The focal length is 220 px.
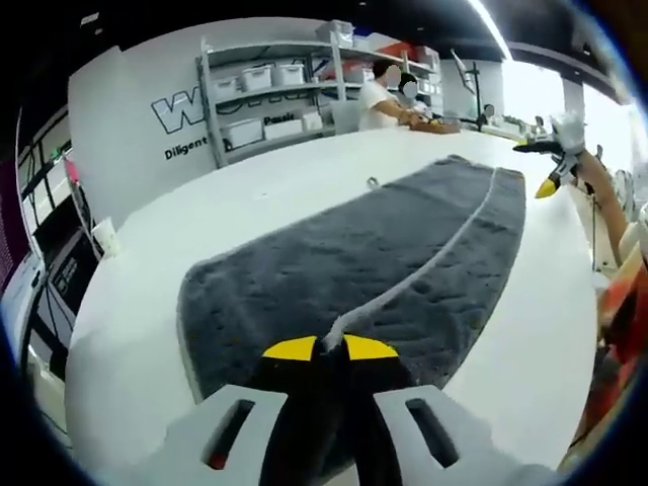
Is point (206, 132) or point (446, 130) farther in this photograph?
point (206, 132)

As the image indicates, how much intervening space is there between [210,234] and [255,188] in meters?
0.19

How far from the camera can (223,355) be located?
13.7 cm

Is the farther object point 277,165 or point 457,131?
point 457,131

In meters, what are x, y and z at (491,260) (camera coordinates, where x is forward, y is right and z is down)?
(0.183, 0.176, 0.019)

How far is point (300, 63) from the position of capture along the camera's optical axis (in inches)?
87.57

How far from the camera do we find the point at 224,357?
5.32 inches

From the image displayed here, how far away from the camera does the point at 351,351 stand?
0.295ft

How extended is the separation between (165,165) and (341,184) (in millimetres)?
2457

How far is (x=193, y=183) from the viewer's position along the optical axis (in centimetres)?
71.4

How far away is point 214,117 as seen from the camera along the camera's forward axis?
4.890ft

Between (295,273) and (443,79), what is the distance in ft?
19.84

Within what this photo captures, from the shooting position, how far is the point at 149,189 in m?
1.75

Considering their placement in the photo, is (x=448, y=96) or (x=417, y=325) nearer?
(x=417, y=325)

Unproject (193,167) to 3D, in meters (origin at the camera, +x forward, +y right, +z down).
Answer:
(2.041, -1.574, -0.880)

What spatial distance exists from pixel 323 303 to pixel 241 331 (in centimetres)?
7.4

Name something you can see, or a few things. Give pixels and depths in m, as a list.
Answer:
- long grey towel (375, 253): 0.223 m
- white table (152, 304): 0.195 m

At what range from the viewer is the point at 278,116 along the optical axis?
7.970 feet
